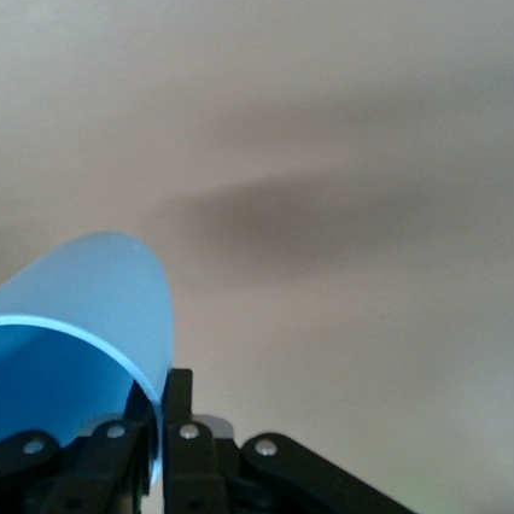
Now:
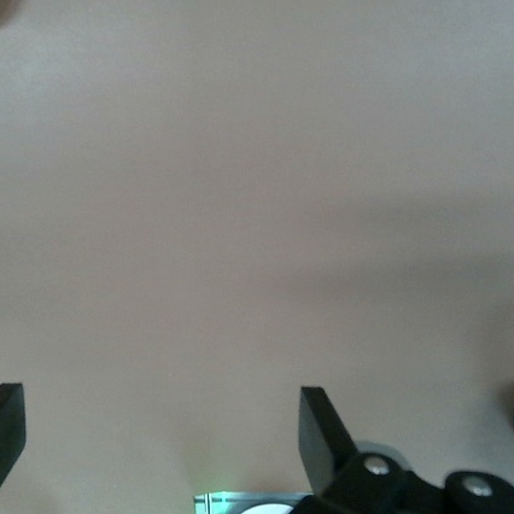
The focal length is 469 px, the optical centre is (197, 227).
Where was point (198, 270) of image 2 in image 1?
[434, 265]
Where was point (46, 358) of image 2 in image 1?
[210, 406]
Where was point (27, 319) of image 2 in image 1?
[180, 359]
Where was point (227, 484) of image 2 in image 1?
out of view
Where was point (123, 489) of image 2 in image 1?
out of view
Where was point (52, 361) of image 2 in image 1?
[219, 408]
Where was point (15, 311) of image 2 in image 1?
hidden
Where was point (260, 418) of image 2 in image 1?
[506, 444]
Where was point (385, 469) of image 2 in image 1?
on the gripper
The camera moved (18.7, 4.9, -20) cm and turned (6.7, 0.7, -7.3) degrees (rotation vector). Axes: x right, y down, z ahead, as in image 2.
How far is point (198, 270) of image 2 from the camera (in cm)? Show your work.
Match in image 1: (434, 265)
Lens distortion: small
With the camera's turn undone = (434, 265) rotated by (-6.7, -0.7, 7.3) degrees = (421, 351)
Shift in x = 421 - 198 = 223 px
Pixels from centre = 421 - 197 = 224 px
Depth = (focal length × move right - pixels from centre × move ahead) / shift = (469 × 18.7 - 224 × (-20)) / 223 = (8770.3 - (-4480)) / 223 = 13250.3 / 223 = 59.4 cm
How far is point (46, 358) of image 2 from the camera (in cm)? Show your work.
Match in image 1: (210, 406)
Lens distortion: small
With the camera's turn undone = (210, 406) rotated by (-6.7, -0.7, 7.3) degrees = (177, 472)
Shift in x = 177 - 46 = 131 px
Pixels from centre = 177 - 197 = -20 px
Depth = (focal length × move right - pixels from centre × move ahead) / shift = (469 × 18.7 - (-20) × (-20)) / 131 = (8770.3 - 400) / 131 = 8370.3 / 131 = 63.9 cm
